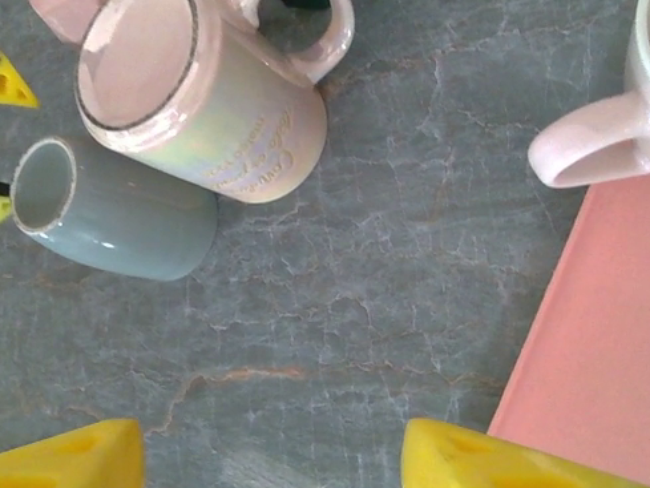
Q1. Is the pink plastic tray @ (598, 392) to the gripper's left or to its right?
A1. Right for the pink plastic tray @ (598, 392).

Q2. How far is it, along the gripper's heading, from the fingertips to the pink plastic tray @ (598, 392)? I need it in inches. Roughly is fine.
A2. About 4 in.

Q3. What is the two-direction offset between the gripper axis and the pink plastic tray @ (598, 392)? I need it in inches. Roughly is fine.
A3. Move the gripper 6 in to the right and 3 in down.

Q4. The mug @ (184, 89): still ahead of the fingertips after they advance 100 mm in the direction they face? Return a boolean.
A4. true

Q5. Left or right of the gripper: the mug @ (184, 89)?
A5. Left, as far as I can tell.

